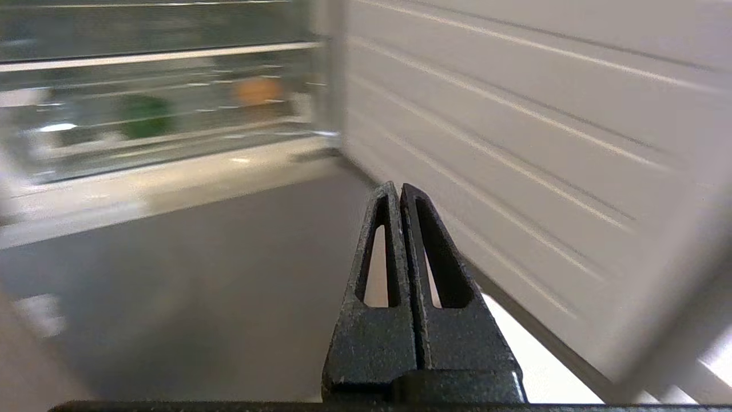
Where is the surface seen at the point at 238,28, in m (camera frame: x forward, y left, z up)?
(0.581, 0.202, 0.278)

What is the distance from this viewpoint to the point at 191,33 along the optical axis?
0.554 m

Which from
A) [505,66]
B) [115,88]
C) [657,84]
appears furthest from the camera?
[115,88]

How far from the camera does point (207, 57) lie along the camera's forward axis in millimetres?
576

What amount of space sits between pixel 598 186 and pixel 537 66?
11.0 centimetres

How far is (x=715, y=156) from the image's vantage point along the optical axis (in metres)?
0.225

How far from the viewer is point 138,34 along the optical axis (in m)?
0.525

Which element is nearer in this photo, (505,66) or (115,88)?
(505,66)

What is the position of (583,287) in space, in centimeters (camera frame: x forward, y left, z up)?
(32.3, -19.1, -7.3)

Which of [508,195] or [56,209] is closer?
[508,195]

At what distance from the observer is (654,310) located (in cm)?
28.0

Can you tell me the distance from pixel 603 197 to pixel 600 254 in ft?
0.162

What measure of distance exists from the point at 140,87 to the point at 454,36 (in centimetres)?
46.5

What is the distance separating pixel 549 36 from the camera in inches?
11.46

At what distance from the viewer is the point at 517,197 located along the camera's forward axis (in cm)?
35.8

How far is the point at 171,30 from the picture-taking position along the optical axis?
54.0 cm

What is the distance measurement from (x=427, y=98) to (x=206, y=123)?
388mm

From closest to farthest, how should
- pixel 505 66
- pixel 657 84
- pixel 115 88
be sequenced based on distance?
pixel 657 84
pixel 505 66
pixel 115 88

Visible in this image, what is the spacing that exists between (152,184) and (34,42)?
236 millimetres

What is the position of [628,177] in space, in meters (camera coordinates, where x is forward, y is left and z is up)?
(0.269, -0.193, 0.021)

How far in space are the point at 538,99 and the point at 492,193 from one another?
0.107 metres

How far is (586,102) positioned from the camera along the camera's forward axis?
28.1 cm

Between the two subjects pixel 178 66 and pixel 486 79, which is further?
pixel 178 66
